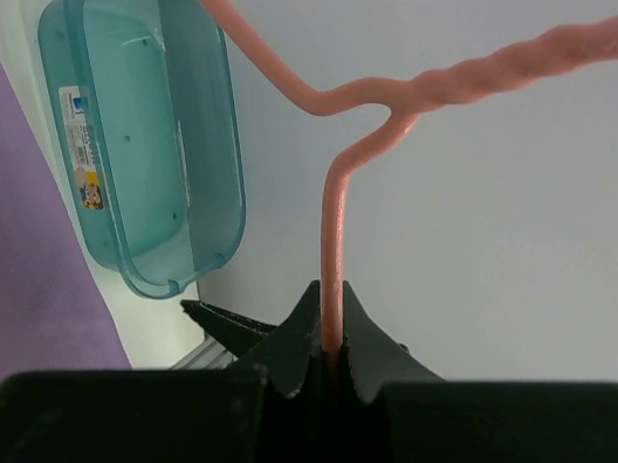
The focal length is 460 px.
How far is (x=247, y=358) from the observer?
0.279ft

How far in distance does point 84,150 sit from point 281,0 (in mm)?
335

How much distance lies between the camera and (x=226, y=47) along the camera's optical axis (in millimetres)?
641

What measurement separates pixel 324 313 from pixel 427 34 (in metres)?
0.540

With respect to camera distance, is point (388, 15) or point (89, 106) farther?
point (388, 15)

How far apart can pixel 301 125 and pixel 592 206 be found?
0.391 metres

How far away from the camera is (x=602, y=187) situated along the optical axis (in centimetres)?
52.4

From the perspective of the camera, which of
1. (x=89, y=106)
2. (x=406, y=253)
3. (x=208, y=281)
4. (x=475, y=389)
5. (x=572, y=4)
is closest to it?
(x=475, y=389)

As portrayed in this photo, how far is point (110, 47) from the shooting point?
0.556m

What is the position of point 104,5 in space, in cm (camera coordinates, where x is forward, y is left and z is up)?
(53.4, 23.7, 26.3)

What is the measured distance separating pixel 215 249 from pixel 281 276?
4.88 inches

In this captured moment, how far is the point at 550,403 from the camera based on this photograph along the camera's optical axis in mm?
31

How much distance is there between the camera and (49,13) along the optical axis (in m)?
0.454

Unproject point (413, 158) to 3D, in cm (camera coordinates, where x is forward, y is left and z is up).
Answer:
(60.2, -13.9, 9.7)

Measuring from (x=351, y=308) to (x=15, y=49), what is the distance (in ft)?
1.603

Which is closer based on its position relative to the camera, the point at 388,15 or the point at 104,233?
the point at 104,233

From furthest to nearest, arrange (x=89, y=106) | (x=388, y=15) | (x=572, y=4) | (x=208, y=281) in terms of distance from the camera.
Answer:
(x=208, y=281) → (x=388, y=15) → (x=572, y=4) → (x=89, y=106)

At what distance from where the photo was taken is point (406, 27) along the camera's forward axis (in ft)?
1.854

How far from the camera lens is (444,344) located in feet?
2.148

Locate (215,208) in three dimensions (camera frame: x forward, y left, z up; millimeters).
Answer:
(694, 139, 34)

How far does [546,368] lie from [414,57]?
449 mm

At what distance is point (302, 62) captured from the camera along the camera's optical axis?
24.76 inches

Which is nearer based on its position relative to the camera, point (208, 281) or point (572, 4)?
point (572, 4)
